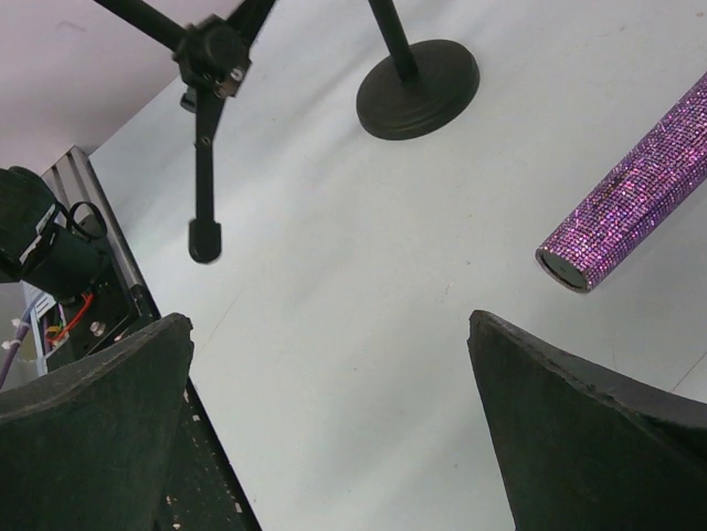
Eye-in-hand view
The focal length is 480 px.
From where the picture was taken, point [621, 144] is about 32cm away.
From where the picture was taken, point [244, 331] is about 37cm away.
From where the picture was taken, the table at pixel [328, 323] is about 34cm away.
From where the picture was taken, point [611, 373] is about 10cm away.
From where the picture was taken, point [443, 433] is about 27cm away.
From where the picture was taken, point [669, 429] is about 6cm away.
